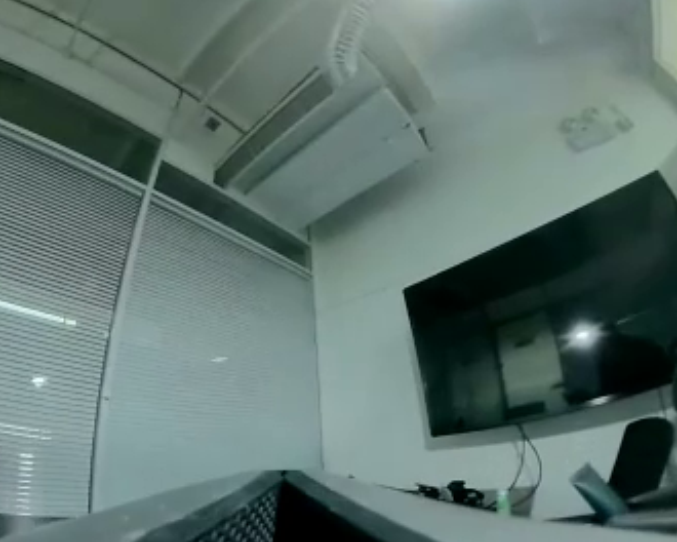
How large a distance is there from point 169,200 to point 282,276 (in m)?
0.865

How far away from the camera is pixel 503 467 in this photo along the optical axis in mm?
1140

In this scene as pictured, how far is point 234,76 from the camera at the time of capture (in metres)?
2.000

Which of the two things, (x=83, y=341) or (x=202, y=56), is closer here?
(x=83, y=341)

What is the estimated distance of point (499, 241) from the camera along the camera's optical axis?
1.644 m

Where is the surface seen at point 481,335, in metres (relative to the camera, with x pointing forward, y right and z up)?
(1.273, 0.609, -0.259)

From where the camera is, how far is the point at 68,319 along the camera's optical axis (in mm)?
881

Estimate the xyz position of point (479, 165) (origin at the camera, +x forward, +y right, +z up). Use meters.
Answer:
(1.905, 0.883, 0.666)

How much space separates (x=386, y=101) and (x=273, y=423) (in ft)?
5.971

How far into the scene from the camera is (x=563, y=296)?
3.645 feet

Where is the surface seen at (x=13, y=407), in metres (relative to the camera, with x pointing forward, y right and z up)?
(0.601, -1.040, -0.416)

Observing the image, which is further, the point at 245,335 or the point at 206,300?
the point at 245,335

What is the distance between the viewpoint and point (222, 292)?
1.562m

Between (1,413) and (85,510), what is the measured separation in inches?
17.64

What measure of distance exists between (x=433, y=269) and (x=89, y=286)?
1.737 m

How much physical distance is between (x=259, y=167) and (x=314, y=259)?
828mm

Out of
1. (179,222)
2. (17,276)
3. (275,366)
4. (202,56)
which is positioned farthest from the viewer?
(202,56)

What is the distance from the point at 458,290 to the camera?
1.407m

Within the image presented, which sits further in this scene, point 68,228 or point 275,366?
point 275,366

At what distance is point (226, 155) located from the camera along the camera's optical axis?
188.4 centimetres

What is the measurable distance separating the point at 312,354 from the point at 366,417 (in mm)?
556

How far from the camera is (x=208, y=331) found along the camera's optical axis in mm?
1392

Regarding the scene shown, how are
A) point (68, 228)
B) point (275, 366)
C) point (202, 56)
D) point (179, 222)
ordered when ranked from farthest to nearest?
point (202, 56)
point (275, 366)
point (179, 222)
point (68, 228)
